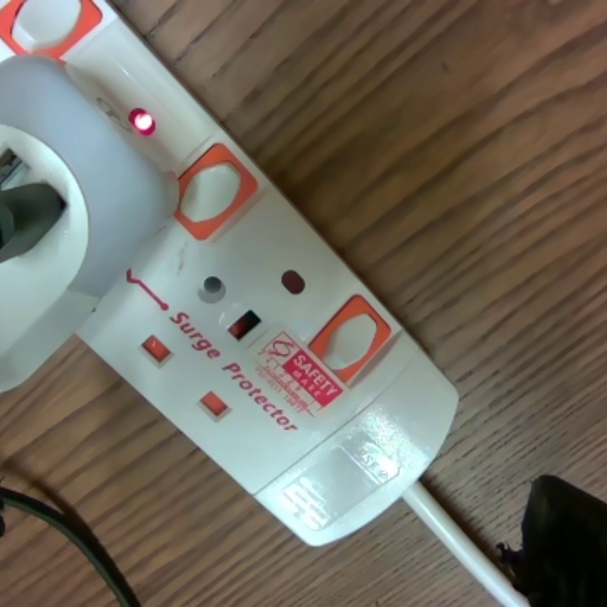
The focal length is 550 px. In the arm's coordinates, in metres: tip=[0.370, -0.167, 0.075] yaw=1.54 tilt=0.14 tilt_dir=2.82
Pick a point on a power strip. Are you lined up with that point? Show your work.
Power strip: at (245, 331)
Where the gripper would land: (254, 369)
Error right in the image ≈ -0.002 m
Error up in the image ≈ 0.011 m
Image right, in the arm's axes = (cos(yaw), sin(yaw)) = (cos(1.54), sin(1.54)) = (0.031, 1.000)
Image up, in the arm's axes = (-sin(yaw), cos(yaw)) = (-1.000, 0.031)
Move = error right × image right + error up × image up = -0.002 × (0.031, 1.000) + 0.011 × (-1.000, 0.031) = (-0.011, -0.002) m
Target = tip + move = (0.370, -0.167) + (-0.011, -0.002) = (0.359, -0.169) m
Length of the move = √((-0.011)² + (-0.002)²) = 0.011 m
Lined up (within 0.02 m)? 0.011 < 0.02, so yes
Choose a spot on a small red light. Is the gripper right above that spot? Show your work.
Small red light: at (144, 120)
Where the gripper would land: (254, 369)
Error right in the image ≈ -0.026 m
Error up in the image ≈ 0.063 m
Image right, in the arm's axes = (cos(yaw), sin(yaw)) = (cos(1.54), sin(1.54)) = (0.031, 1.000)
Image up, in the arm's axes = (-sin(yaw), cos(yaw)) = (-1.000, 0.031)
Move = error right × image right + error up × image up = -0.026 × (0.031, 1.000) + 0.063 × (-1.000, 0.031) = (-0.064, -0.024) m
Target = tip + move = (0.370, -0.167) + (-0.064, -0.024) = (0.306, -0.191) m
Length of the move = √((-0.064)² + (-0.024)²) = 0.068 m
Lined up (within 0.02 m)? 0.068 ≥ 0.02, so no
